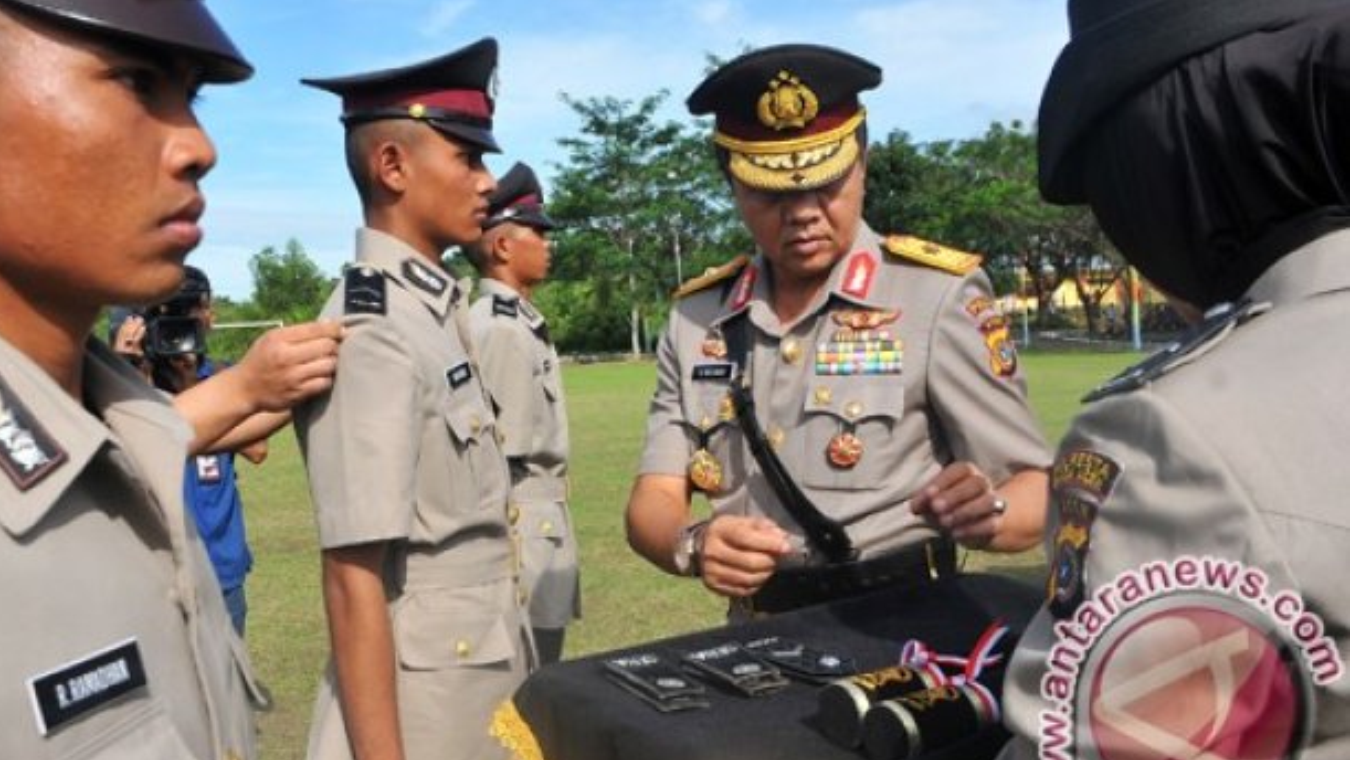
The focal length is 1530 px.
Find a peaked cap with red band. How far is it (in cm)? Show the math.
Pixel: (429, 93)
Opposite edges: (303, 85), (498, 91)
Size in the image = √((498 − 303)² + (91 − 85)²) = 195 px
Real size ≈ 26.2 cm
Depth = focal length × real size ÷ size in the image = 1530 × 26.2 ÷ 195 = 205.6 cm
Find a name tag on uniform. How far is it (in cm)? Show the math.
Pixel: (85, 685)
Opposite edges: (34, 710), (138, 659)
Size in the image = √((138 − 34)² + (710 − 659)²) = 116 px
Real size ≈ 8.2 cm
Depth = focal length × real size ÷ size in the image = 1530 × 8.2 ÷ 116 = 108.2 cm
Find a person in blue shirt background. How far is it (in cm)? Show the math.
Pixel: (213, 465)
Opposite edges: (186, 266), (244, 632)
Size in the image = √((244 − 186)² + (632 − 266)²) = 371 px
Real size ≈ 72.4 cm
Depth = focal length × real size ÷ size in the image = 1530 × 72.4 ÷ 371 = 298.6 cm
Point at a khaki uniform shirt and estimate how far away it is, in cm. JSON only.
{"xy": [429, 520], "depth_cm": 183.8}
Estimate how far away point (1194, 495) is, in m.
1.033
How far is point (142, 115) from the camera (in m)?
1.152
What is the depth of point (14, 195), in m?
1.115
